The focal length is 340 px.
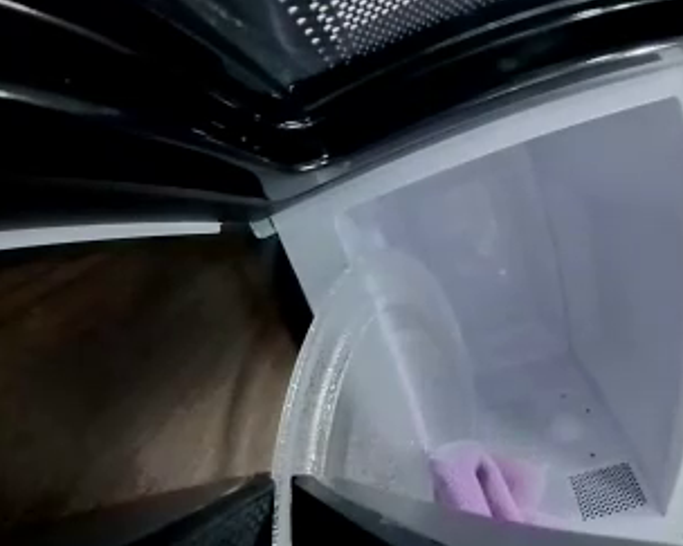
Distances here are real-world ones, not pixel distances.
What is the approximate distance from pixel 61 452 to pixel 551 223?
45.2cm

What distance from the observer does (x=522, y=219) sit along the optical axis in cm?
39.1

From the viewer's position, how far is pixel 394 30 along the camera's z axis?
7.4 cm

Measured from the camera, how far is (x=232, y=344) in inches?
5.46

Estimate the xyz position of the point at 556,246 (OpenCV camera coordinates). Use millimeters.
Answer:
(250, -35, 377)

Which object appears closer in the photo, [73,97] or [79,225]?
[73,97]

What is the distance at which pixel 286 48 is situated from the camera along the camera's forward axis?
65 mm

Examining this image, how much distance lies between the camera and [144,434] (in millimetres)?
84

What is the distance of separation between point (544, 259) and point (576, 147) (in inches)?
5.53

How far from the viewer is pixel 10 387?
5.1 centimetres

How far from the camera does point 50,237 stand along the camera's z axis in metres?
0.064

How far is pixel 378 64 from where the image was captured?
8.6 cm

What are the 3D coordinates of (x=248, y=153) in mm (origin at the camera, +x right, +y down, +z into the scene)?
(-23, -31, 83)

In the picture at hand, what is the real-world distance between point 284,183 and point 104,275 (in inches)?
2.55

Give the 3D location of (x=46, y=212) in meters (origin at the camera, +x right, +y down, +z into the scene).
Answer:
(-0.061, -0.015, 0.055)

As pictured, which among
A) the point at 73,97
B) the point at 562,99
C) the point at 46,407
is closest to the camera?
the point at 73,97

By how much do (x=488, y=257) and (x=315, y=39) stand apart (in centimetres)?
39.6

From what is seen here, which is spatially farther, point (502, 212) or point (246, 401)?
point (502, 212)

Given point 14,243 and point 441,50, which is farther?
point 441,50

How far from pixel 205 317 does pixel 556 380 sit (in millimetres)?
411

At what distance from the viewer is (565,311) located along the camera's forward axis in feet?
1.292

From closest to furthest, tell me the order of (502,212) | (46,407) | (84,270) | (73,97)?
(73,97) < (46,407) < (84,270) < (502,212)

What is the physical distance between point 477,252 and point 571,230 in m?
0.111
